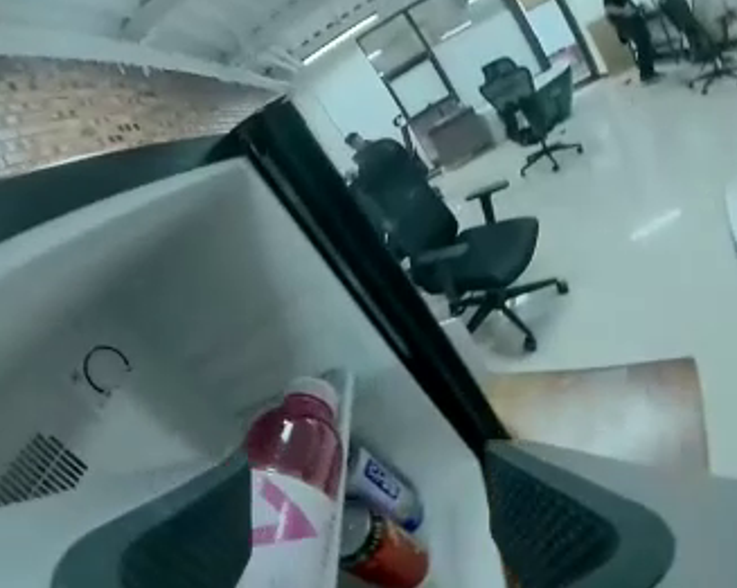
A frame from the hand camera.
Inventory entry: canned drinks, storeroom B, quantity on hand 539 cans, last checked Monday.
Input: Given the spot at 300,548 and the spot at 278,330, return the one farther from the camera.
Output: It would be the spot at 278,330.
Input: What's the distance to the spot at 625,208 from the camera position? Answer in cm.
Output: Its depth is about 202.6 cm.
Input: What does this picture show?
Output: A gripper is reaching into a small open fridge holding a bottle of pink drink and some cans, with office chairs on a shiny floor in the background.
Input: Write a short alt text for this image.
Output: A gripper at the open door of a small fridge with drinks inside, in an office.
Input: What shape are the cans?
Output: Cylindrical
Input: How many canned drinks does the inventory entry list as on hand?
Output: 539 cans
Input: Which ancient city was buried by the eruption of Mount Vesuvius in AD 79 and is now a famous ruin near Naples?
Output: Pompeii
Input: Is the camera closer to the white label at pixel 287,546 than to the spot at 422,194? Return a boolean.
Output: true
